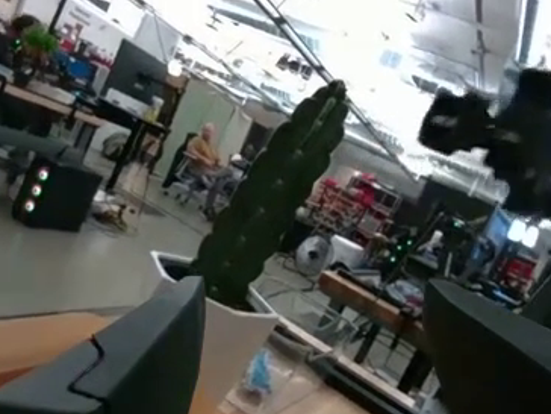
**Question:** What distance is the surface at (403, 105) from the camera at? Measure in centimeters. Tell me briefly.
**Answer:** From where the picture was taken, the surface at (403, 105) is about 485.0 cm away.

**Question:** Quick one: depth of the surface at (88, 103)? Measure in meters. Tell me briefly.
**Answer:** The z-distance from the camera to the surface at (88, 103) is 3.609 m.

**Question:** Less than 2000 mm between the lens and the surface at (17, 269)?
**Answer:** No.

